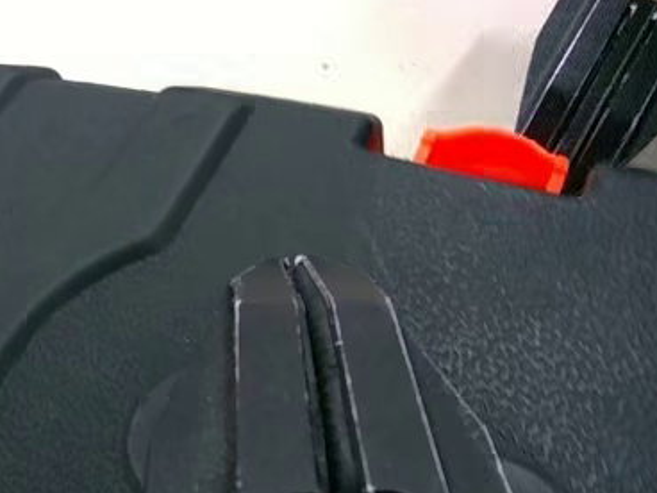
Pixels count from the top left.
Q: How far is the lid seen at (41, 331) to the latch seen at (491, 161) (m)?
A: about 0.088m
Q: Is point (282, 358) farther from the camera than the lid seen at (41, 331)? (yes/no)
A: no
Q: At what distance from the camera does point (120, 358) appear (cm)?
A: about 10.2cm
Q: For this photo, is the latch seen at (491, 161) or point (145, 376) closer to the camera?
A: point (145, 376)
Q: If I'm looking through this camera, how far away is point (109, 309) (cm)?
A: about 10.9cm
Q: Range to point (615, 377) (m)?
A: about 0.100m
